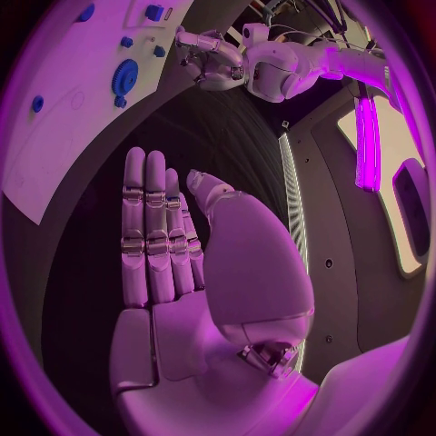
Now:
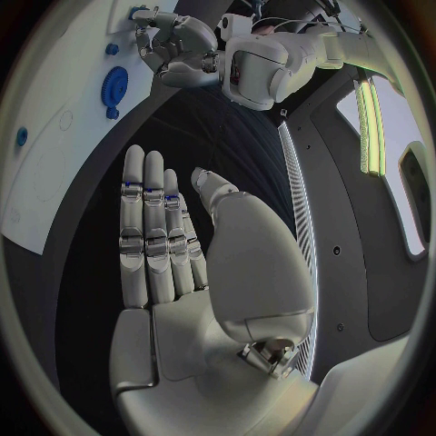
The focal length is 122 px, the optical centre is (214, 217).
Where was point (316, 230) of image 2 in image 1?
[309, 242]
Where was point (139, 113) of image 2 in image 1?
[145, 106]
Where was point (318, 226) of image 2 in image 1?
[311, 239]
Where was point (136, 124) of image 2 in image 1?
[141, 117]
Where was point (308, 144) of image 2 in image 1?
[307, 158]
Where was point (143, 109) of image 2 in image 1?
[150, 103]
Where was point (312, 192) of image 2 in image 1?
[307, 205]
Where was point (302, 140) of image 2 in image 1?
[302, 153]
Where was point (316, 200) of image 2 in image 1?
[311, 213]
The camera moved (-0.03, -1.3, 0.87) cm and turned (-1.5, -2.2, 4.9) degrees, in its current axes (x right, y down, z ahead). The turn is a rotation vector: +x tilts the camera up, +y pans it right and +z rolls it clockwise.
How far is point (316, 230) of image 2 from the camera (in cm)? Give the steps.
Match in image 1: (309, 242)
Lens distortion: too large to triangulate
Estimated depth ≈ 117.4 cm
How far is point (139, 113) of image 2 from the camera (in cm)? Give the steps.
Match in image 1: (145, 106)
Lens distortion: too large to triangulate
Estimated depth ≈ 27.4 cm
